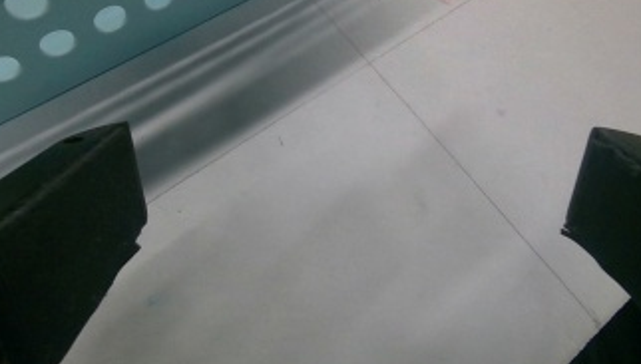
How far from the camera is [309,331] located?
115mm

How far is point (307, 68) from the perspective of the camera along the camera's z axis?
143 mm

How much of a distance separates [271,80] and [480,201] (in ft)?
0.25

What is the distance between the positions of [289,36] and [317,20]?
0.01m

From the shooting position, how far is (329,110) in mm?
138

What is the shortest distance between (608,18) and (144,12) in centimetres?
16.7

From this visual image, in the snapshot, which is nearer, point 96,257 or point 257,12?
point 96,257

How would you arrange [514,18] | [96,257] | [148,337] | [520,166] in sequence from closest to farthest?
1. [96,257]
2. [148,337]
3. [520,166]
4. [514,18]

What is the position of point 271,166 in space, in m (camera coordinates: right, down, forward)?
(-0.015, -0.005, 0.130)

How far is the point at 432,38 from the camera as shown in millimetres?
152

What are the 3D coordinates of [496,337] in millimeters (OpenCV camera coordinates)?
(49, 43, 119)

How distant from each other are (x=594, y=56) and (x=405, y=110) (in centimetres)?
7.8

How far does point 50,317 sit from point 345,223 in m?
0.08

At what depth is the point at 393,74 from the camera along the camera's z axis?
0.14 m

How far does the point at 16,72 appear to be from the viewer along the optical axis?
0.11 metres

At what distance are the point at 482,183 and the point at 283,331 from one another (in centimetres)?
7.5

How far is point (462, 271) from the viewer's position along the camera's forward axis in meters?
0.12

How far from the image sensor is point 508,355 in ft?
0.39

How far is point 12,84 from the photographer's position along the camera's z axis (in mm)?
114

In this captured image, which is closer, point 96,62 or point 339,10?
point 96,62

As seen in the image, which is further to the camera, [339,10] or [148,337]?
[339,10]

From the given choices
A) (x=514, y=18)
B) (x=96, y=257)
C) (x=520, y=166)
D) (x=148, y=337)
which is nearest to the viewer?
(x=96, y=257)

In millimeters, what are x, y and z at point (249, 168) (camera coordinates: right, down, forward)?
(-21, -4, 129)
